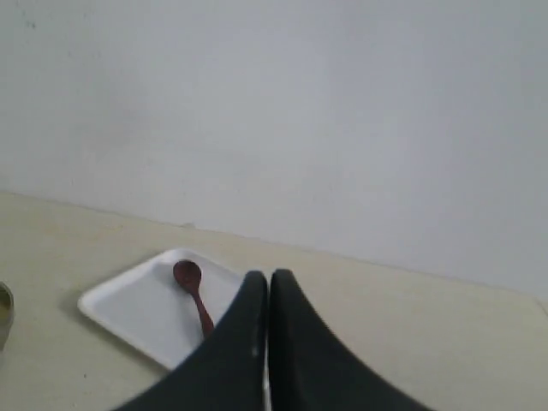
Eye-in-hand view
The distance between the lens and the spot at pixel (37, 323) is 50.3 centimetres.
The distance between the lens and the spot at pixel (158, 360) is 46.2 centimetres.
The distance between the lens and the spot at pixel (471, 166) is 64.0 centimetres.
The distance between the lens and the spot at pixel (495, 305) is 67.1 centimetres.
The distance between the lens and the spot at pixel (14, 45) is 69.0 centimetres.
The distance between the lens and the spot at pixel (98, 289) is 56.2 centimetres.
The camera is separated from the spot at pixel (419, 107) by 62.3 centimetres.
